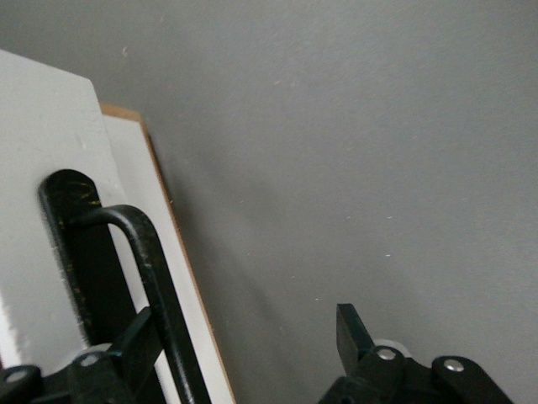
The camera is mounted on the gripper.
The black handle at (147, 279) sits 6.3 centimetres from the gripper's fingertips.
